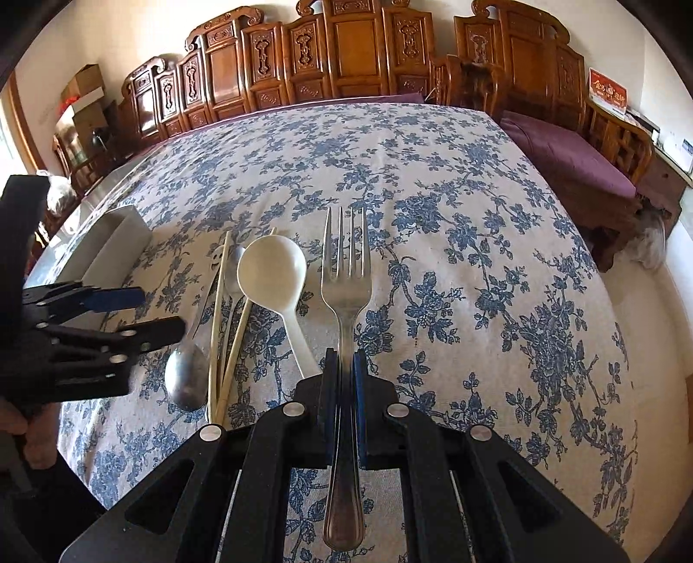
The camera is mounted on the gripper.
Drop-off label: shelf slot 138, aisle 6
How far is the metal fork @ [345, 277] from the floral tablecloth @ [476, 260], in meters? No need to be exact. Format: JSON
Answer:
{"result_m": 0.13}
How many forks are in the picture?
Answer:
One
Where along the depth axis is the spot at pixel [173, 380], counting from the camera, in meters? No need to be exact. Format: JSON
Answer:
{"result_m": 0.16}
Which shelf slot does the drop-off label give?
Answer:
Slot 138
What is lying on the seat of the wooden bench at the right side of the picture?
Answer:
A purple cushion
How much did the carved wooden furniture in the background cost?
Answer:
I can't tell its price from the photo.
